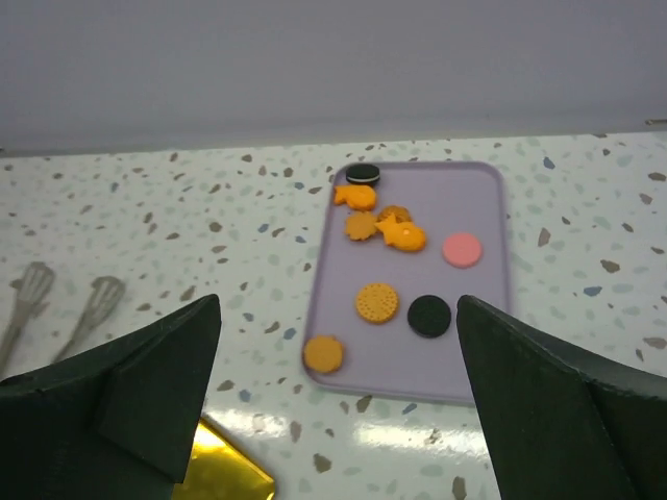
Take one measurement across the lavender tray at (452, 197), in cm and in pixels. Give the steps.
True span ≈ 22.2 cm
Opposite edges: (317, 268), (510, 286)
Apparent span = √((510 - 317)² + (286 - 268)²) = 194 px
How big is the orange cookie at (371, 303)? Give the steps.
True span ≈ 4.8 cm
Opposite edges: (355, 303), (398, 303)
Apparent span = 398 - 355 = 43 px
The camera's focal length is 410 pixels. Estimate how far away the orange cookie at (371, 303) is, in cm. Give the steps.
Depth = focal length × true span / apparent span = 410 × 4.8 / 43 = 45.8 cm
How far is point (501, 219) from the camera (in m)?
0.49
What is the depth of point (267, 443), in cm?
41.1
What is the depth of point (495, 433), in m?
0.11
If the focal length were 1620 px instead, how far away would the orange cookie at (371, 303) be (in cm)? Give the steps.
Depth = focal length × true span / apparent span = 1620 × 4.8 / 43 = 180.8 cm
